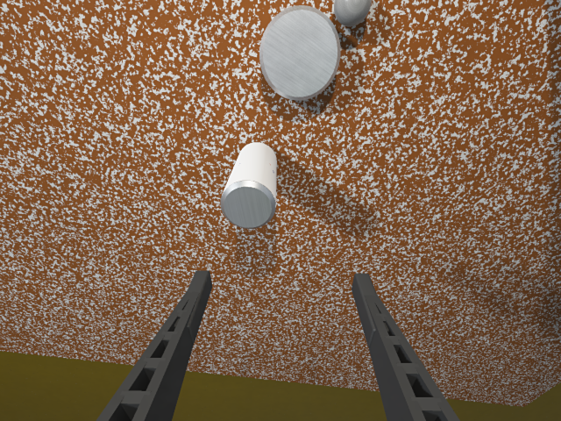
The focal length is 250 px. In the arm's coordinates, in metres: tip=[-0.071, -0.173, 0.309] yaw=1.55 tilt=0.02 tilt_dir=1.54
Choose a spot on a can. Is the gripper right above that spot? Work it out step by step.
Can: at (252, 188)
Where the gripper would land: (280, 145)
Gap right in the image ≈ -0.026 m
Gap up in the image ≈ -0.001 m
Image right, in the arm's axes = (cos(yaw), sin(yaw)) = (cos(1.55), sin(1.55)) = (0.021, 1.000)
Image up, in the arm's axes = (-sin(yaw), cos(yaw)) = (-1.000, 0.021)
Move = gap right × image right + gap up × image up = -0.026 × (0.021, 1.000) + (-0.001) × (-1.000, 0.021) = (0.000, -0.026) m
New position = tip + move = (-0.071, -0.173) + (0.000, -0.026) = (-0.071, -0.199) m
Distance to move = √(0.000² + (-0.026)²) = 0.026 m
Lined up (within 0.02 m)? 0.026 ≥ 0.02, so no
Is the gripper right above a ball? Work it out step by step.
Ball: at (351, 11)
Where the gripper would land: (280, 145)
Gap right in the image ≈ 0.067 m
Gap up in the image ≈ 0.140 m
Image right, in the arm's axes = (cos(yaw), sin(yaw)) = (cos(1.55), sin(1.55)) = (0.021, 1.000)
Image up, in the arm's axes = (-sin(yaw), cos(yaw)) = (-1.000, 0.021)
Move = gap right × image right + gap up × image up = 0.067 × (0.021, 1.000) + 0.140 × (-1.000, 0.021) = (-0.139, 0.070) m
New position = tip + move = (-0.071, -0.173) + (-0.139, 0.070) = (-0.210, -0.103) m
Distance to move = √((-0.139)² + 0.070²) = 0.156 m
Lined up (within 0.02 m)? 0.156 ≥ 0.02, so no
